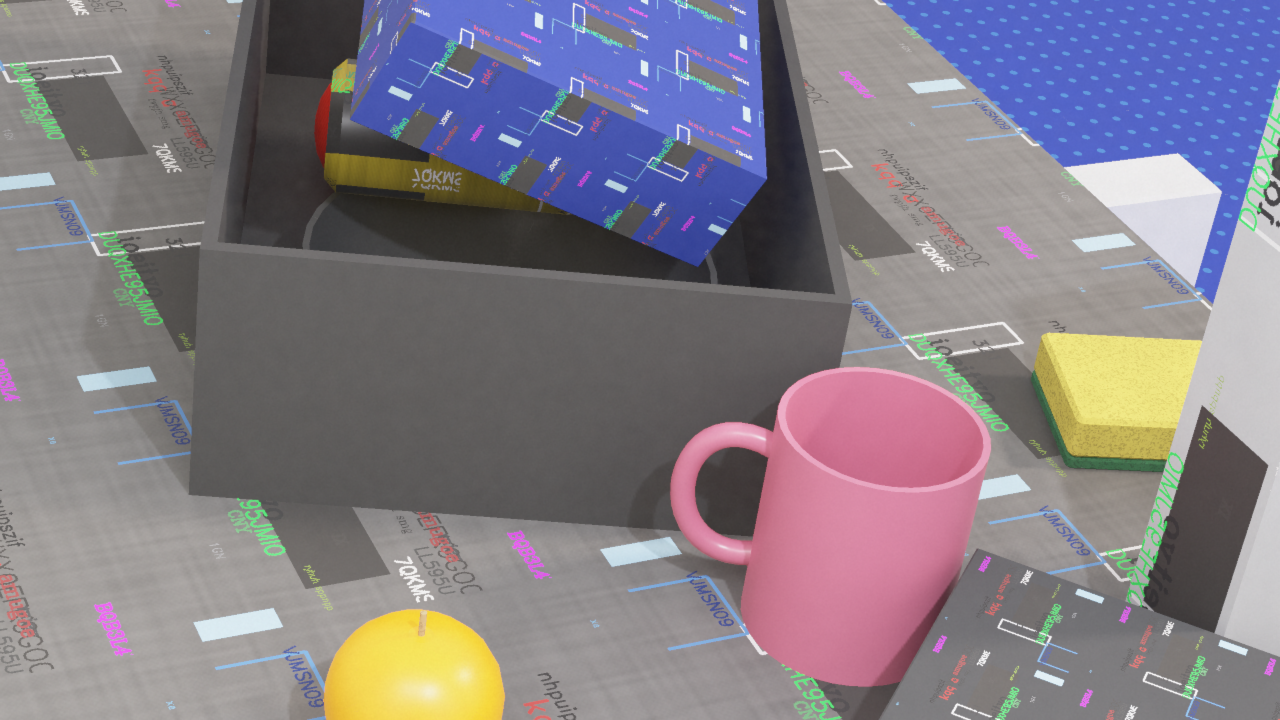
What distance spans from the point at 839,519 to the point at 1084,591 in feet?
0.33

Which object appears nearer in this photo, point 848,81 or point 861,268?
point 861,268

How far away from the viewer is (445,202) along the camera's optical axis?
3.943 feet

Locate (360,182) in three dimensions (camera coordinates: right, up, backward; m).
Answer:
(-0.126, 0.080, -1.183)

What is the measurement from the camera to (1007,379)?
4.093 feet

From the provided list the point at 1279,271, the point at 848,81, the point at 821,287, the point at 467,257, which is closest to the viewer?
the point at 1279,271

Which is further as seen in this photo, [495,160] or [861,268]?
[861,268]

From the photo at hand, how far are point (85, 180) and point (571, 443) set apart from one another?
34.1cm

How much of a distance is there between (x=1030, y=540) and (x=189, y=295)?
401 millimetres

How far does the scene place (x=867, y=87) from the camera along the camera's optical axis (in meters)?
1.49

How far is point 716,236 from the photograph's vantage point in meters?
1.13

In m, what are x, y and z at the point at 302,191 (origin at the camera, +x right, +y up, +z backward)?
(-0.168, 0.084, -1.302)

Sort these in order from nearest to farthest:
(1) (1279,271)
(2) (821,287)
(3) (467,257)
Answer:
(1) (1279,271) → (2) (821,287) → (3) (467,257)

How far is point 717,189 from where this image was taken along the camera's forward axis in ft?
3.64

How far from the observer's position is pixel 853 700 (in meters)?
1.04

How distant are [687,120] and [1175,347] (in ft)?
0.94

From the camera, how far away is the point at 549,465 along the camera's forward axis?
1.09 metres

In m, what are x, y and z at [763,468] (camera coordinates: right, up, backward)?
(0.052, -0.045, -1.097)

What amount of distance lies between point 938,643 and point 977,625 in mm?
21

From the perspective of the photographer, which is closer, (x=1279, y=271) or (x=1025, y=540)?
(x=1279, y=271)

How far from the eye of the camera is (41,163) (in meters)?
1.30

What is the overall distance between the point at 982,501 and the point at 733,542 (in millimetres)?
149

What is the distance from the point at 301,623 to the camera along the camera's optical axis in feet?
3.38
